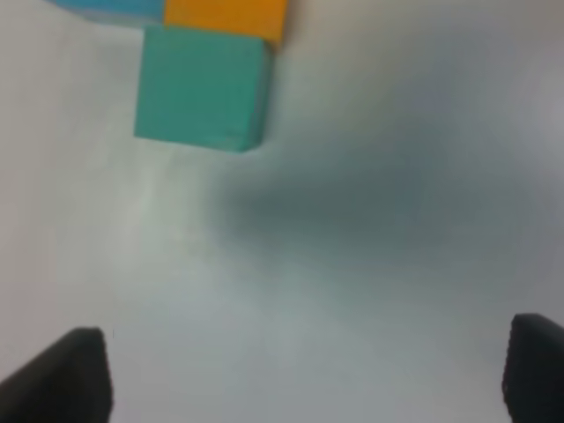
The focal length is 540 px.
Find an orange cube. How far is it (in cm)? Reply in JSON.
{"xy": [224, 18], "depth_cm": 17.5}
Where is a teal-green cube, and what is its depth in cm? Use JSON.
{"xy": [201, 86], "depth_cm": 17.8}
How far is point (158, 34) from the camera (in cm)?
17.6
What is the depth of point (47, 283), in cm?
22.9
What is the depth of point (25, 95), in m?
0.217
